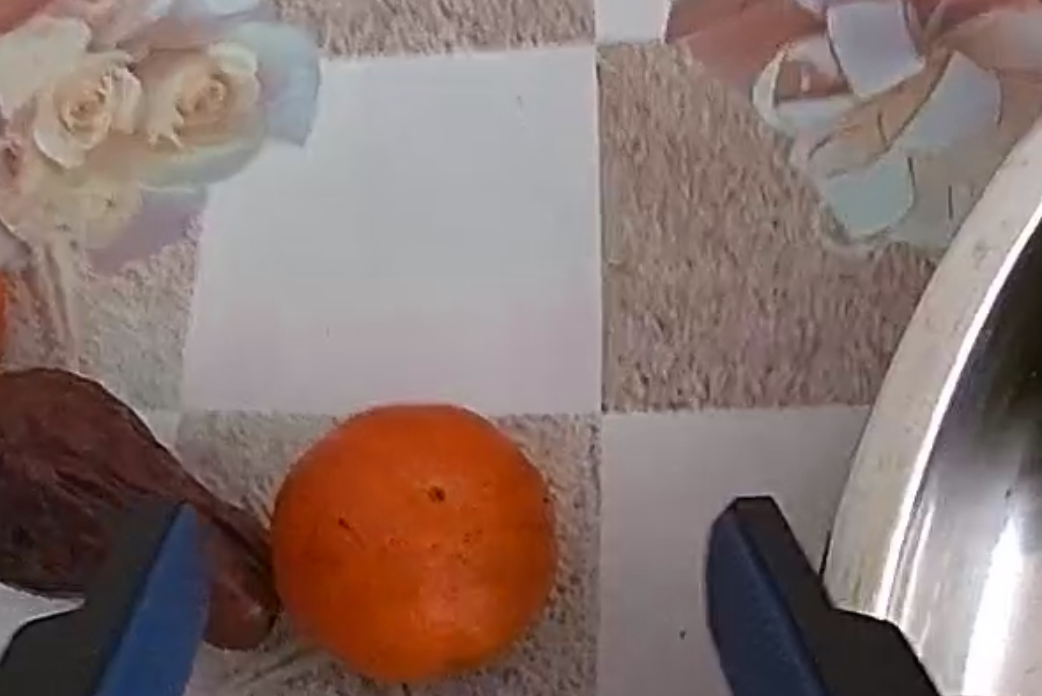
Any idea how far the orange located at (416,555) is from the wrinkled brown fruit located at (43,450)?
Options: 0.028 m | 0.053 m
0.053 m

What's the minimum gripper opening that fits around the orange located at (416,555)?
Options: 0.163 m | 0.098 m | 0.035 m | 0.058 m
0.035 m

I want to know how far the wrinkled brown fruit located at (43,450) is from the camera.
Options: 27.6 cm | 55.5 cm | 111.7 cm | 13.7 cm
13.7 cm

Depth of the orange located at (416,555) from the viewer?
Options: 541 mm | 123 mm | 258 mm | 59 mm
123 mm

